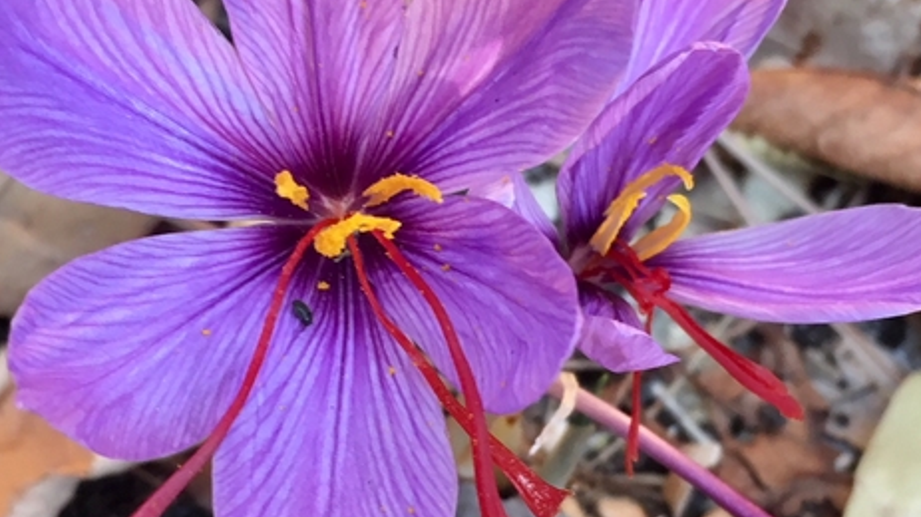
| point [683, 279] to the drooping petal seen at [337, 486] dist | 0.039m |
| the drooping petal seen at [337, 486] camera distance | 0.203m |
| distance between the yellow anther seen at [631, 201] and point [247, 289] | 0.038m |
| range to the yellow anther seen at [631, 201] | 0.201m |
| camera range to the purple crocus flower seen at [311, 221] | 0.215m |
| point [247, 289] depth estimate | 0.210m |
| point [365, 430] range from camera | 0.206m |
